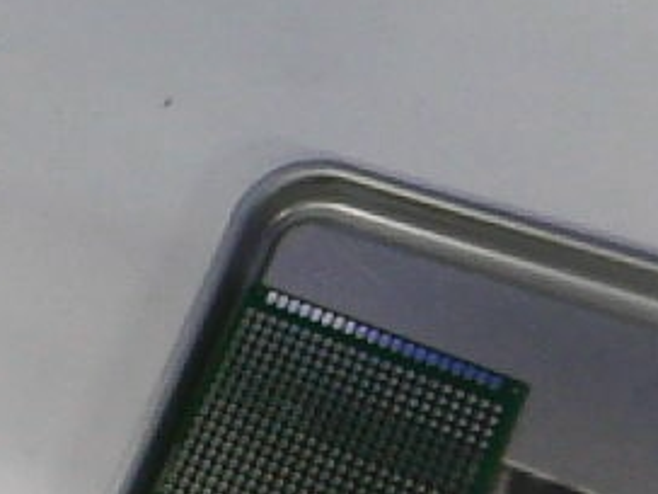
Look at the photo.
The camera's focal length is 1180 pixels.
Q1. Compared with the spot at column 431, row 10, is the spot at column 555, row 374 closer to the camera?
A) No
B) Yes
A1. B

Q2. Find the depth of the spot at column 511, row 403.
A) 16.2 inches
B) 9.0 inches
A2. B

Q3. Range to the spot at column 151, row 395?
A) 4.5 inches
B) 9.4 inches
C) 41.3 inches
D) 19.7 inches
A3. B

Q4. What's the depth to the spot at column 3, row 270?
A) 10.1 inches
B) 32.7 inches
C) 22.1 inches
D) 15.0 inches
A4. A

